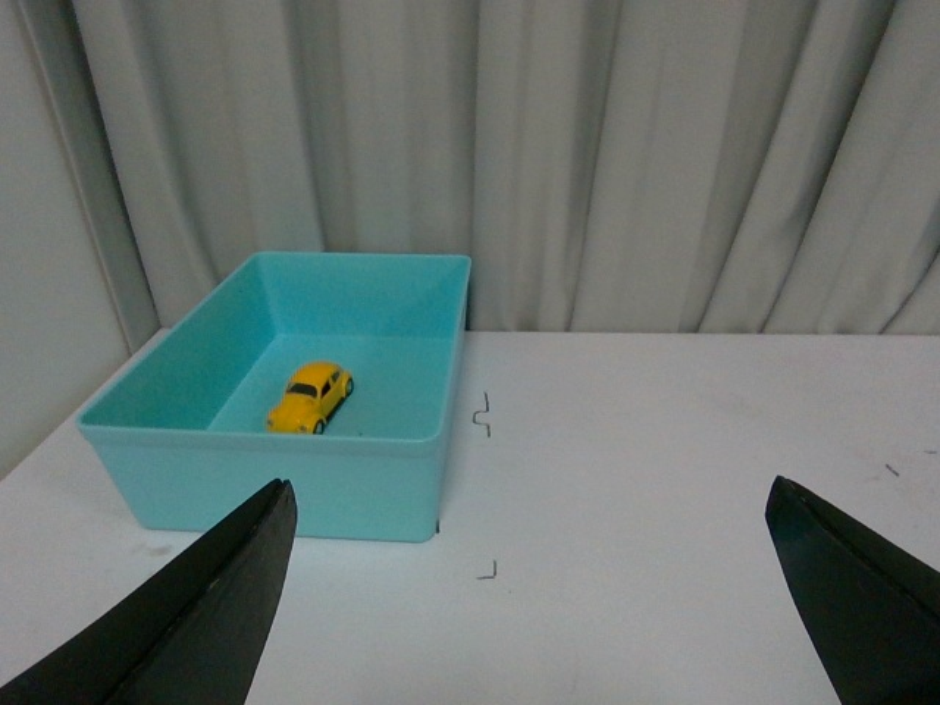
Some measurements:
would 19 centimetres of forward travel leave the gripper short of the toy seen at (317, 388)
Yes.
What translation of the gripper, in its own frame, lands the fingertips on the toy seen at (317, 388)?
13.5 centimetres left; 19.5 centimetres down; 33.5 centimetres forward.
